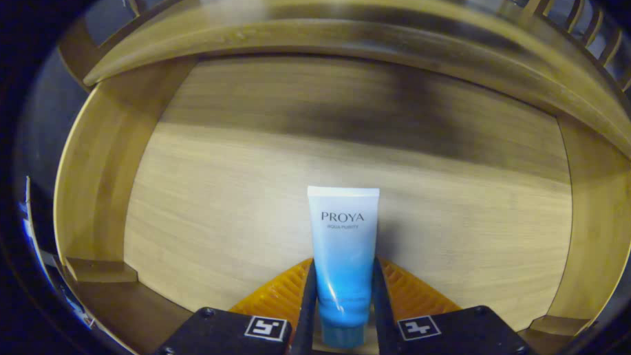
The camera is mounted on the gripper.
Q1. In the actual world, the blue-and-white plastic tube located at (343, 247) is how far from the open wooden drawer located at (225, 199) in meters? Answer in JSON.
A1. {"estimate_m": 0.103}

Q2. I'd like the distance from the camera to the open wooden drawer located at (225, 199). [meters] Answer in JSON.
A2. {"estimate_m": 0.165}

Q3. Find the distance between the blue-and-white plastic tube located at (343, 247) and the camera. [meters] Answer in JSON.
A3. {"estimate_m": 0.113}

